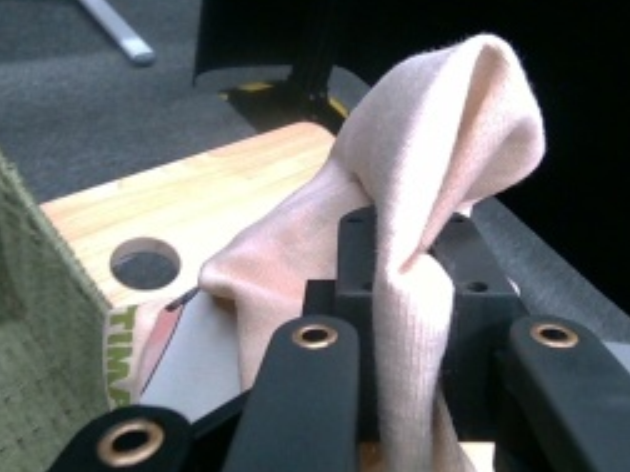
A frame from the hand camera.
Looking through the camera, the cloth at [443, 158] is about 3.5 inches away.
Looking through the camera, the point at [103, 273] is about 15.6 inches away.
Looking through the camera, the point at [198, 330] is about 6.5 inches away.
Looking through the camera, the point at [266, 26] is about 52.0 inches away.
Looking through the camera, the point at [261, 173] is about 20.0 inches away.
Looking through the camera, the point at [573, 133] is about 46.7 inches away.
